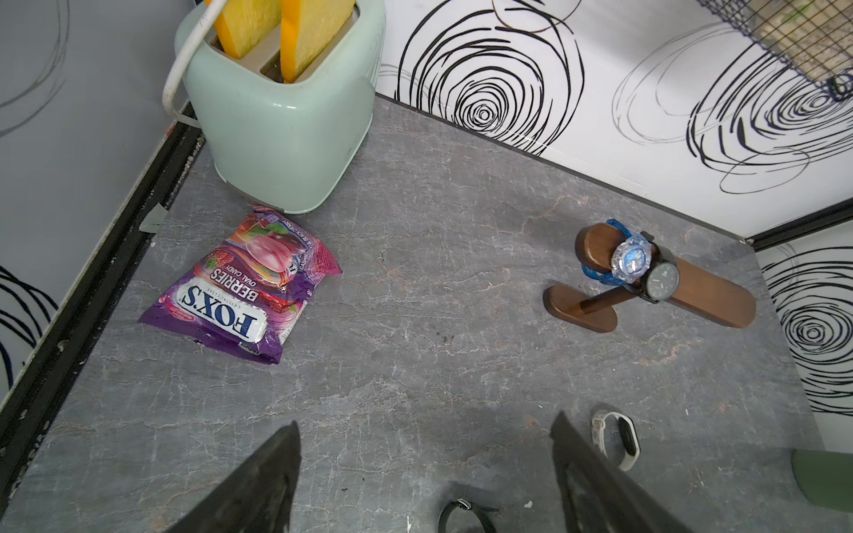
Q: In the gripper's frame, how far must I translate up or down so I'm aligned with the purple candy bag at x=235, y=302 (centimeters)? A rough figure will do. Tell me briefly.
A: Move 7cm down.
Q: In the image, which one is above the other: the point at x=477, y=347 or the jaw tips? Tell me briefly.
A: The point at x=477, y=347 appears above the jaw tips in the image.
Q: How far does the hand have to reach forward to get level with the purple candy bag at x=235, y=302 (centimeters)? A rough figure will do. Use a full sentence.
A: Along where the gripper points, the separation between its tips and the purple candy bag at x=235, y=302 is 18cm.
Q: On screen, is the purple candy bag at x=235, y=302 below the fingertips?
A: No.
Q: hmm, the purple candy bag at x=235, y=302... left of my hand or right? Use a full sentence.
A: In the photo, the purple candy bag at x=235, y=302 is found to the left of the gripper.
